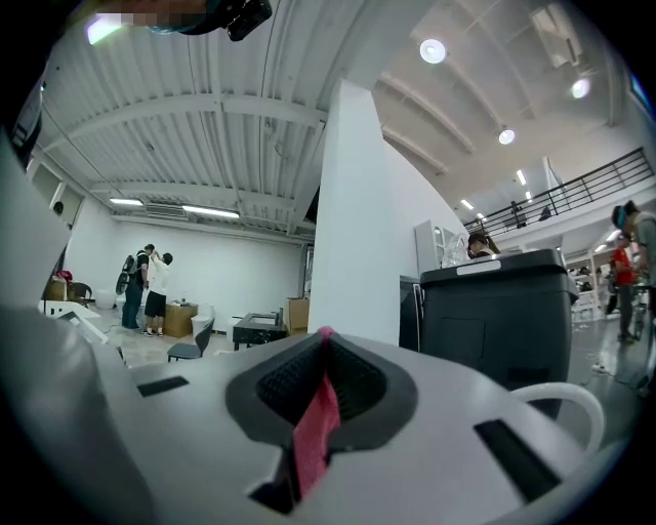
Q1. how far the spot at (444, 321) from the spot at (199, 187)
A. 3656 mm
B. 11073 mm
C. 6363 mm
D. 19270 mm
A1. A

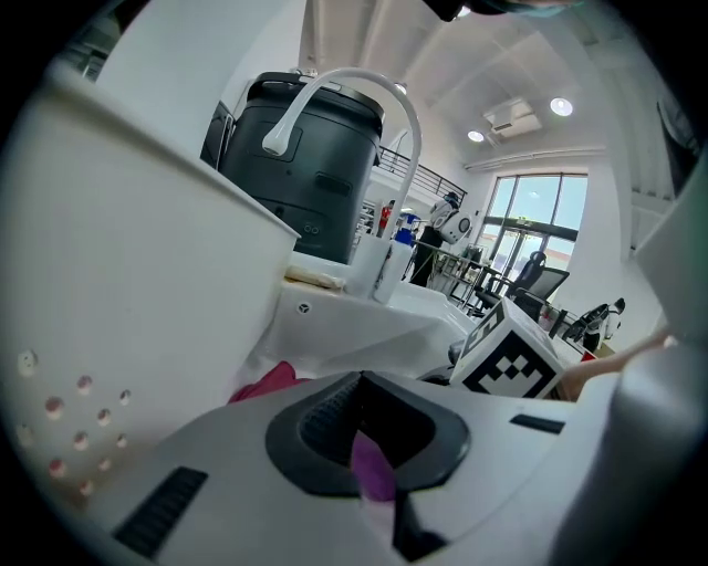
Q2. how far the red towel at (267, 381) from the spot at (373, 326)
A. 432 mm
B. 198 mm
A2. B

